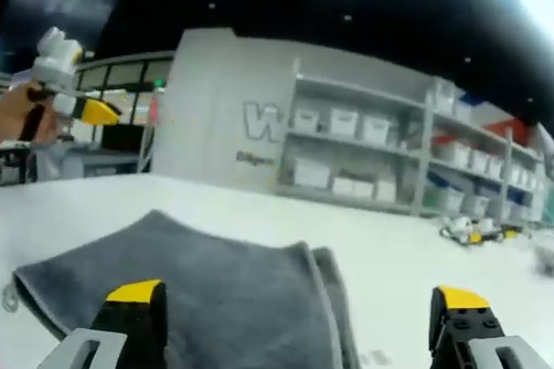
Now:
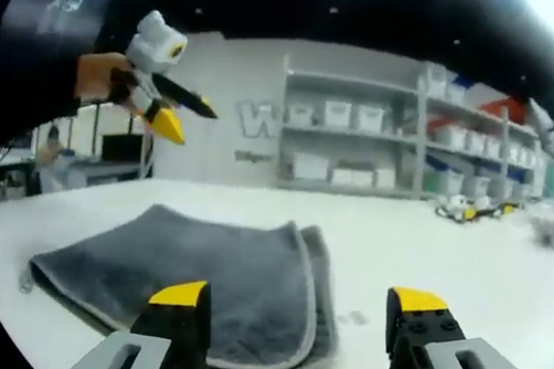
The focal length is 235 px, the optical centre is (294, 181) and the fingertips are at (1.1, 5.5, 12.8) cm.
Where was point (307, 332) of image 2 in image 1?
out of view
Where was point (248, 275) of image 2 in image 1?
[260, 307]
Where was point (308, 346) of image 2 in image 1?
out of view
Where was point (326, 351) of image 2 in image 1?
out of view
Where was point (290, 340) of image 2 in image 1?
out of view
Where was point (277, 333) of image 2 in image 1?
out of view
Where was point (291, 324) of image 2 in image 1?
out of view
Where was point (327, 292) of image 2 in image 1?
[348, 328]
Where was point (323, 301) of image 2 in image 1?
[346, 341]
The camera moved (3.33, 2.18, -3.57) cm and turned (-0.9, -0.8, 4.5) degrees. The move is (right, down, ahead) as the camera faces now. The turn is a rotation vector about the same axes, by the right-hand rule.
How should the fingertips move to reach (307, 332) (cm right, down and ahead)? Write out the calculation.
In image 1: out of view, so can't triangulate
Depth by eye ~ 16.5 cm
Right of the camera ~ 1.1 cm
Down from the camera ~ 12.4 cm
From the fingertips = (right, down, depth) - fingertips = (1.1, 12.4, 16.5) - (1.1, 5.5, 12.8) = (0.0, 6.9, 3.7) cm
If I closed now, would that point be between the fingertips? no
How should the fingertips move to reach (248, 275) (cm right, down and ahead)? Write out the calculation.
In image 1: (260, 307)
Lens distortion: too large to triangulate
Depth by eye ~ 27.4 cm
Right of the camera ~ -5.7 cm
Down from the camera ~ 11.7 cm
From the fingertips = (right, down, depth) - fingertips = (-5.7, 11.7, 27.4) - (1.1, 5.5, 12.8) = (-6.8, 6.2, 14.6) cm
If I closed now, would that point be between the fingertips? no
